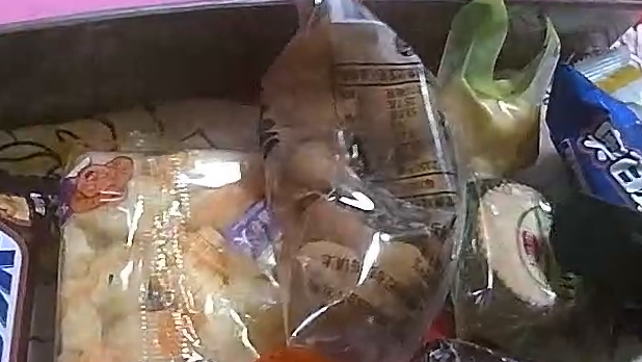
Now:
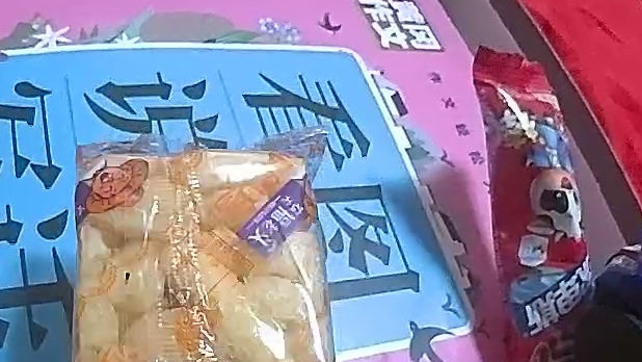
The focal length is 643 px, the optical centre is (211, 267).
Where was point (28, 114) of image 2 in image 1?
out of view
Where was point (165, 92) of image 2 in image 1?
out of view
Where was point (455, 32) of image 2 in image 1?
out of view
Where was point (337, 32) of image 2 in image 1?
out of view
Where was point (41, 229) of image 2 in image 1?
out of view
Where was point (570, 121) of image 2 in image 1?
out of view
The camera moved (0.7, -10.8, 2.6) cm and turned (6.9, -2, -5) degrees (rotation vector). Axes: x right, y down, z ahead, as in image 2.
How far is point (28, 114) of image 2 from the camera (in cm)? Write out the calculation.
Same point in image 1: out of view, so can't triangulate
Estimated depth ≈ 18.2 cm
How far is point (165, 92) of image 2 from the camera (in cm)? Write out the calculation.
Same point in image 1: out of view, so can't triangulate
Estimated depth ≈ 19.8 cm
